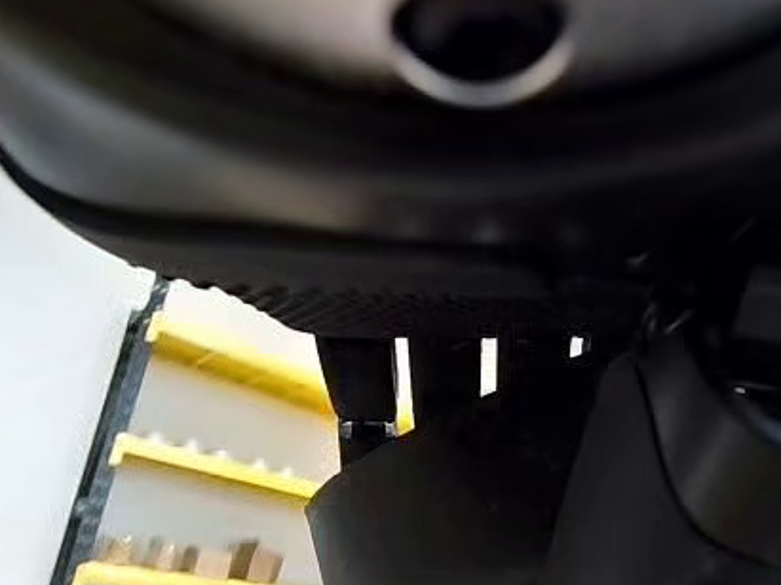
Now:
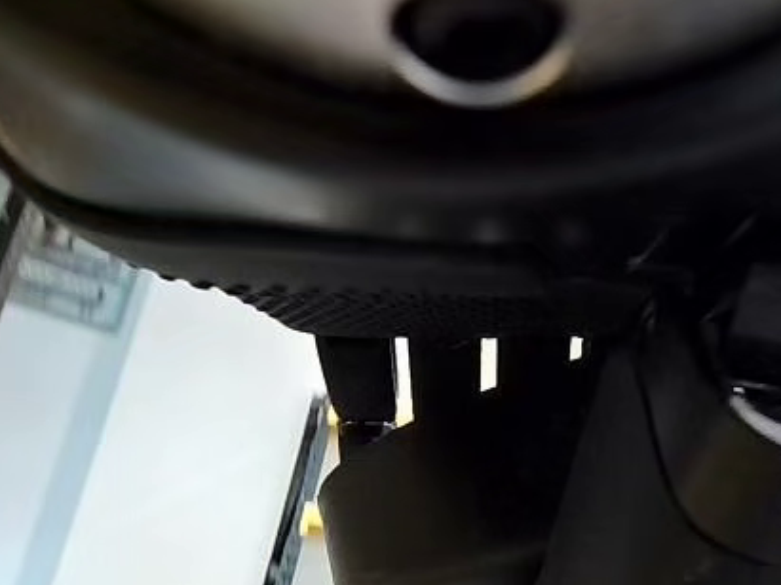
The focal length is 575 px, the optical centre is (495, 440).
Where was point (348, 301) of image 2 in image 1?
on the gripper
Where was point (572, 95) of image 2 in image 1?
on the gripper
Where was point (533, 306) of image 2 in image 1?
on the gripper
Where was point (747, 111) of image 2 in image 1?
on the gripper
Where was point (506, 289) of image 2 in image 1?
on the gripper
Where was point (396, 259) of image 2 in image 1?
on the gripper
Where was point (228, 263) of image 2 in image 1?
on the gripper
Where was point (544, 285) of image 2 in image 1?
on the gripper
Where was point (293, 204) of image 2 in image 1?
on the gripper
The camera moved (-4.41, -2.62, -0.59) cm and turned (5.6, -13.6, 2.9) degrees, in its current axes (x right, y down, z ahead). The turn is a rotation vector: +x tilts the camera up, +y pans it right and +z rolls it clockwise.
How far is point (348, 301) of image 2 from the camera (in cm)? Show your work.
Same point in image 1: it moves with the camera, so can't triangulate
Depth by eye ≈ 7.6 cm
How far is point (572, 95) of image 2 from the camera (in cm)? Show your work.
Same point in image 1: it moves with the camera, so can't triangulate
Depth by eye ≈ 4.8 cm
